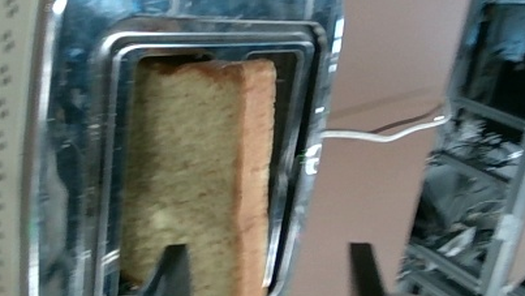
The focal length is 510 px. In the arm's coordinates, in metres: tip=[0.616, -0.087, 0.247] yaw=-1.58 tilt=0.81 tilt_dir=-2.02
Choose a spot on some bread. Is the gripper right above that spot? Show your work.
Bread: at (202, 192)
Spot straight below the gripper: (184, 198)
Error right in the picture ≈ 0.005 m
Error up in the picture ≈ 0.004 m
Picture right, in the arm's axes = (cos(yaw), sin(yaw)) = (cos(-1.58), sin(-1.58)) = (-0.009, -1.000)
Picture up, in the arm's axes = (-sin(yaw), cos(yaw)) = (1.000, -0.009)
Move = error right × picture right + error up × picture up = 0.005 × (-0.009, -1.000) + 0.004 × (1.000, -0.009) = (0.004, -0.005) m
Goal = tip + move = (0.616, -0.087) + (0.004, -0.005) = (0.620, -0.092) m
Distance to move = √(0.004² + (-0.005)²) = 0.006 m
Lined up (within 0.02 m)? 0.006 < 0.02, so yes
